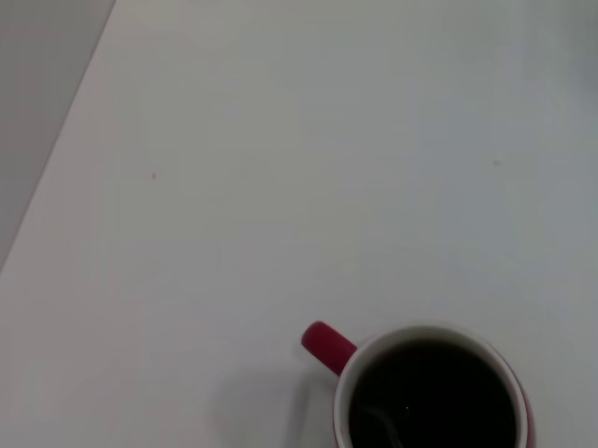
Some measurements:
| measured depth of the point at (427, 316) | 13.8 in |
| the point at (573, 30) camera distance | 16.1 in |
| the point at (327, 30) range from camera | 18.8 in |
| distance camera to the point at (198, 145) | 18.3 in |
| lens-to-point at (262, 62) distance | 19.1 in |
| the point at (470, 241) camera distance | 14.3 in |
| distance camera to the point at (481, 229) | 14.4 in |
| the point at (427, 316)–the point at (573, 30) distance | 9.3 in |
